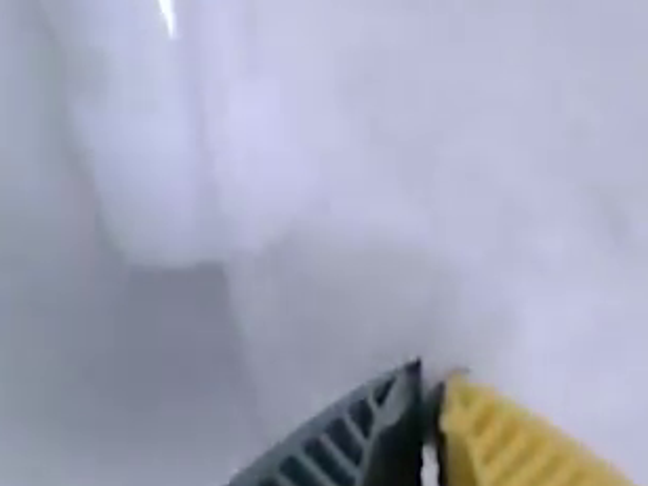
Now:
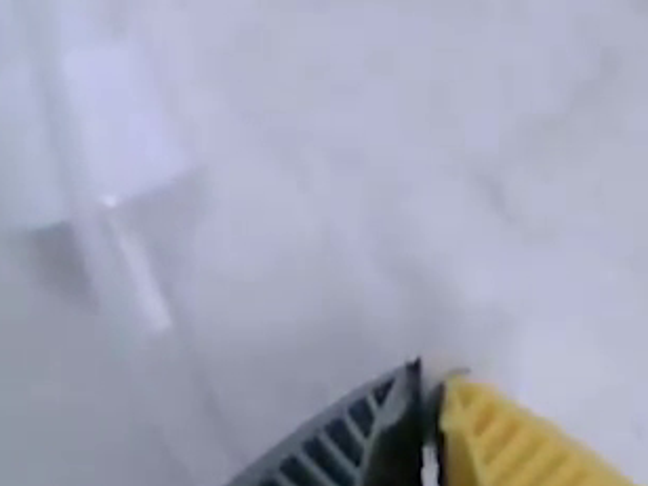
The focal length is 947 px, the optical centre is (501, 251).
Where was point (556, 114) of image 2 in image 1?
out of view
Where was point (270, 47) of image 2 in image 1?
[396, 57]
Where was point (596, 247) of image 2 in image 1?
out of view
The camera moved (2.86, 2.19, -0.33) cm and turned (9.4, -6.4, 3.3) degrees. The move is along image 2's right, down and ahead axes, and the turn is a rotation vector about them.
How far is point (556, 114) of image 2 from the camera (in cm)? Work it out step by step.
In image 1: out of view, so can't triangulate
Depth ≈ 12.1 cm
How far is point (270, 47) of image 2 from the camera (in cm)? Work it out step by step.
In image 1: (396, 57)
Lens distortion: small
With the camera's turn undone = (396, 57) rotated by (-9.4, 6.4, -3.3) degrees = (497, 219)
Shift in x = 497 - 270 = 227 px
Pixels from centre = 497 - 501 = -4 px
Depth = (focal length · move right - pixels from centre · move ahead) / shift = (947 · 2.86 - (-4) · (-0.33)) / 227 = (2708.42 - 1.32) / 227 = 2707.1 / 227 = 11.9 cm
